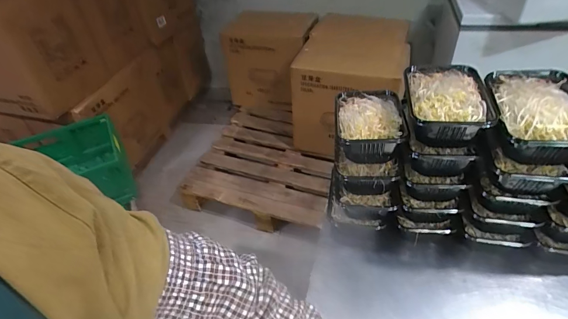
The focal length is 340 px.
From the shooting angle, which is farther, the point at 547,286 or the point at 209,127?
the point at 209,127

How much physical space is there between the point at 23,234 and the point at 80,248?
2.7 centimetres

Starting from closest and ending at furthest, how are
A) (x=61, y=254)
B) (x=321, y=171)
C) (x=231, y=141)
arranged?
1. (x=61, y=254)
2. (x=321, y=171)
3. (x=231, y=141)

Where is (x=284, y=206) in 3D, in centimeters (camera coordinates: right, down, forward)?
(0.1, 22.3, 160.1)

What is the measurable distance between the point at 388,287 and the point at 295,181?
1170 millimetres

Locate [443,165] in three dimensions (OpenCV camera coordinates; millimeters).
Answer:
(265, 9, 562)

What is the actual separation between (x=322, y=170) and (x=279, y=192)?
0.304 metres

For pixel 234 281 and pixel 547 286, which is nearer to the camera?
pixel 234 281

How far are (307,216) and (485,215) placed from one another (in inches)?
38.40

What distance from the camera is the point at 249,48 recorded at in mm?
1959

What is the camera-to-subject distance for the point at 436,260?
674 millimetres

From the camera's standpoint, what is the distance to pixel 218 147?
2050 millimetres

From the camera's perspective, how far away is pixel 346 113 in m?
0.632

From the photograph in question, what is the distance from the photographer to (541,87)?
0.532 meters

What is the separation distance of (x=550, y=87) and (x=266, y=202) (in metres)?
1.252

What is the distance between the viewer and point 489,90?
553mm

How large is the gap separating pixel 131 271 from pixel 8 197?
0.090 metres

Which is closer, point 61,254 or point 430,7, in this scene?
point 61,254

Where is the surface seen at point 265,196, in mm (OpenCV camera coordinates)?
(-95, 183, 1686)

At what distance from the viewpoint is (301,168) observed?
1.883 metres

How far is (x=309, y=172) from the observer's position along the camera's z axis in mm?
1864

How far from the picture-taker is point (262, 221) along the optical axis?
5.469 ft

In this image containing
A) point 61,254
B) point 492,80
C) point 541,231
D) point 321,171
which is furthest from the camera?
point 321,171
